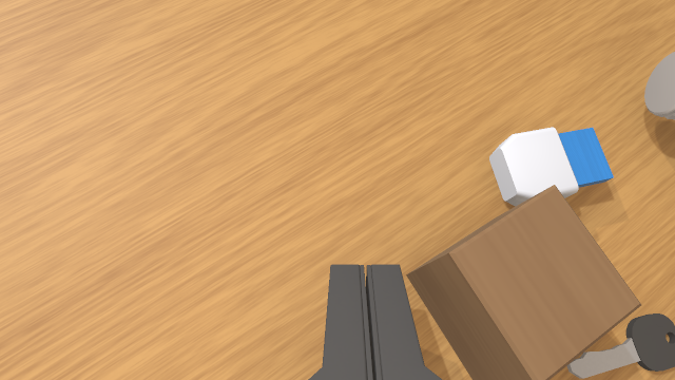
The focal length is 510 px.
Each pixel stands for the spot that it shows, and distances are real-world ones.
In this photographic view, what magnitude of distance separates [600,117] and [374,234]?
11.0 cm

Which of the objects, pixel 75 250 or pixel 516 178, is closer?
pixel 75 250

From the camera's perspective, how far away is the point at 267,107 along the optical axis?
0.184 metres

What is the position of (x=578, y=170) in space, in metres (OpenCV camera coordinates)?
(0.088, -0.007, 0.185)

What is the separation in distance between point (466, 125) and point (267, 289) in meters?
0.098

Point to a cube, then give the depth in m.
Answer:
(524,291), 0.136 m

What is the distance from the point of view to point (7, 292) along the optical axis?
151 millimetres

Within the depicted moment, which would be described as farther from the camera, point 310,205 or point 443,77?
point 443,77

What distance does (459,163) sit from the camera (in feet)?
0.626

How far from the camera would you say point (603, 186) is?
0.652 feet

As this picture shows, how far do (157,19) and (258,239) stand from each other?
0.298 ft

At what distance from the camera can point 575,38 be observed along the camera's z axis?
8.65 inches

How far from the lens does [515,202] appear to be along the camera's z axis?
184mm

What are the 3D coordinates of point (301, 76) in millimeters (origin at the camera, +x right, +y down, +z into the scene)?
(-14, -43, 191)

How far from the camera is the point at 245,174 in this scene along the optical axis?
175 mm

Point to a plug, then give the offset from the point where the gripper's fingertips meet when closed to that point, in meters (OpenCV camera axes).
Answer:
[548,163], offset (0.067, -0.039, 0.027)

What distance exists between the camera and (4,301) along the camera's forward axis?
0.493 ft

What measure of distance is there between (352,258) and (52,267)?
0.094 meters

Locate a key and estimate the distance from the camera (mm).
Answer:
(635,348), 177 mm

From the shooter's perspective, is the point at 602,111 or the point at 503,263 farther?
the point at 602,111
